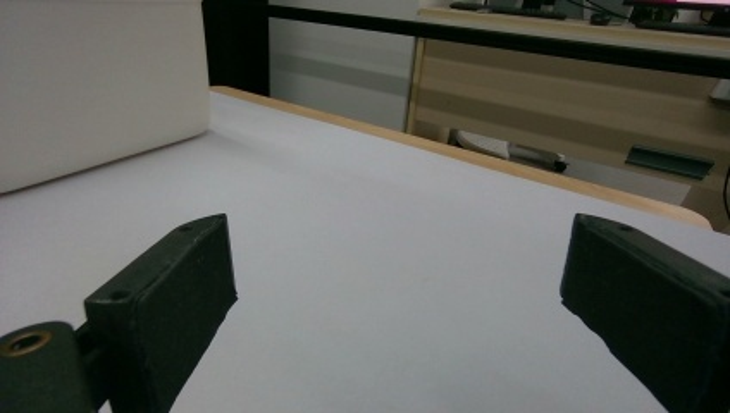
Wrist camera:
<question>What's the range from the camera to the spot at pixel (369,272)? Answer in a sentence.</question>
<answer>The distance between the lens and the spot at pixel (369,272) is 25.6 cm.</answer>
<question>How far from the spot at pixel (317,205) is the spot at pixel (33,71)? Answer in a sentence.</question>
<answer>From the spot at pixel (33,71) to the spot at pixel (317,205) it is 24.3 cm.</answer>
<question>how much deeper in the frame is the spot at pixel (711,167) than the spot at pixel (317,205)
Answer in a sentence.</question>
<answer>Seen from the camera, the spot at pixel (711,167) lies further off than the spot at pixel (317,205) by about 80.2 cm.</answer>
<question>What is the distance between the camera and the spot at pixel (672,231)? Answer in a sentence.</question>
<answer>The distance from the camera to the spot at pixel (672,231) is 33.1 cm.</answer>
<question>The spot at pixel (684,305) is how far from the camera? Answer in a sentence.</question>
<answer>The range from the camera to the spot at pixel (684,305) is 6.7 cm.</answer>
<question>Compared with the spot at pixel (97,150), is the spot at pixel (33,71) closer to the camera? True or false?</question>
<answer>True</answer>
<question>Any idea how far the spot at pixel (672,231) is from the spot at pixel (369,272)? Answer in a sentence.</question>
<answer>The real-world distance between the spot at pixel (672,231) and the spot at pixel (369,272) is approximately 28.3 cm.</answer>
